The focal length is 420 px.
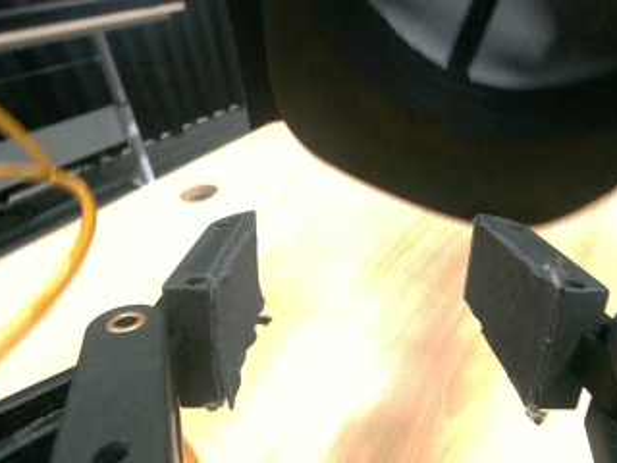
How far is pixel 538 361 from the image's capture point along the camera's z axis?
0.245ft

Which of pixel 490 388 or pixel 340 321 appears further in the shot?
pixel 340 321

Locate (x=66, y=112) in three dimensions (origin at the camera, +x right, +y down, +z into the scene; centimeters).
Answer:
(-103.7, -50.9, 183.3)

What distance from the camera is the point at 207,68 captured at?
244.9cm

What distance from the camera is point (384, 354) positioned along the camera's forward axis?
1.003ft

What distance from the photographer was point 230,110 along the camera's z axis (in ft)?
8.776

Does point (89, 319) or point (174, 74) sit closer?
point (89, 319)

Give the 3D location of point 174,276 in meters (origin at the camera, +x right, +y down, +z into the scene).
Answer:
(-0.024, 0.008, 0.077)

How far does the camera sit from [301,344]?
12.72 inches

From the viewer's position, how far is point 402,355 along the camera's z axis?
0.303m

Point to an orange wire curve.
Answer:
(85, 222)

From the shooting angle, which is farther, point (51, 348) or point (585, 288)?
point (51, 348)

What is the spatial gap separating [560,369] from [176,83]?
8.333 feet

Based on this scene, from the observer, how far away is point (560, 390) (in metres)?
0.075

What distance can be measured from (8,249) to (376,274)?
1737mm

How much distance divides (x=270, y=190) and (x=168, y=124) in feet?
6.800

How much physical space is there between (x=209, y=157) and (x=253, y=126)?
1087 mm

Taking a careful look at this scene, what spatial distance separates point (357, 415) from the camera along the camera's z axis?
268 millimetres
